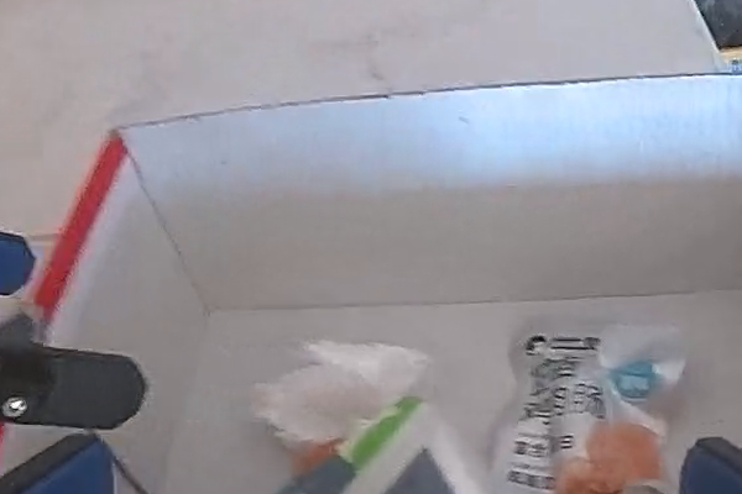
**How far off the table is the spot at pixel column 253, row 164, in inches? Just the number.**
3.7

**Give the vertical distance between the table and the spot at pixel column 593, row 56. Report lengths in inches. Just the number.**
0.0

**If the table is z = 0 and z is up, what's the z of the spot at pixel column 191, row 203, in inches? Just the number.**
3.0

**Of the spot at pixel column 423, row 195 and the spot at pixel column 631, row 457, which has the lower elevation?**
spot at pixel column 631, row 457

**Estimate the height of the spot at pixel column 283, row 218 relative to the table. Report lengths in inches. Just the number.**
2.5

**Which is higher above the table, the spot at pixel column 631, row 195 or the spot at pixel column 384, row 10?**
spot at pixel column 631, row 195

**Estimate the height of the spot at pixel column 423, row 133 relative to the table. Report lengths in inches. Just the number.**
3.9

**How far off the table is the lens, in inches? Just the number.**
12.2

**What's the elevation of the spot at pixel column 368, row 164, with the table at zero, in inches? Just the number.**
3.5

